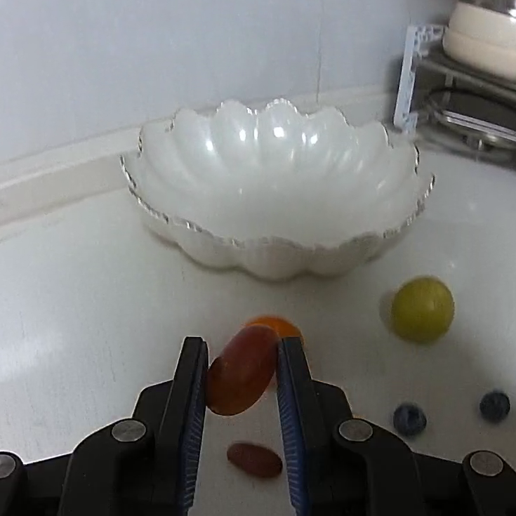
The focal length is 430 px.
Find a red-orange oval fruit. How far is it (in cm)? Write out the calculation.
Position in the image: (239, 375)
Opposite edges: (221, 353), (265, 388)
Size in the image = sqrt((265 - 221)^2 + (388 - 353)^2) = 56 px
Physical size: about 1.5 cm
Depth = focal length * physical size / size in the image = 430 * 1.5 / 56 = 11.5 cm
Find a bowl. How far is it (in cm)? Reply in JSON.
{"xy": [279, 192], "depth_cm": 45.7}
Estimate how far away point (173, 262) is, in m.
0.374
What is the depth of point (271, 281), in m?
0.355
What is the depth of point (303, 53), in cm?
53.0
